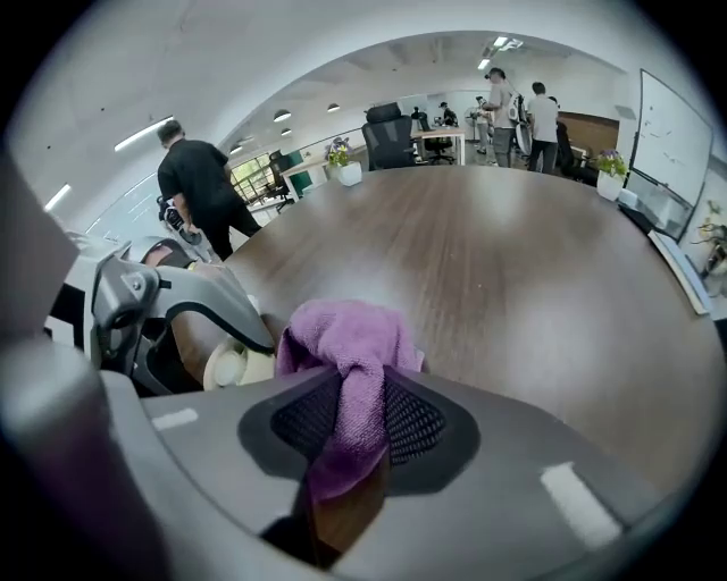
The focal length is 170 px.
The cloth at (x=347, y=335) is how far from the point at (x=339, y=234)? ~0.241 m.
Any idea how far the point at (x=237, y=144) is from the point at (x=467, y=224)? ~6.387 m.
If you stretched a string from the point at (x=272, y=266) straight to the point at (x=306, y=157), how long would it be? ~2.588 m.
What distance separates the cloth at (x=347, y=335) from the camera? ~0.105 m.
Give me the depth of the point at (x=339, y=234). ~0.309 m.
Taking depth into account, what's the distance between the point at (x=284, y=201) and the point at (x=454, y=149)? ~3.967 m.
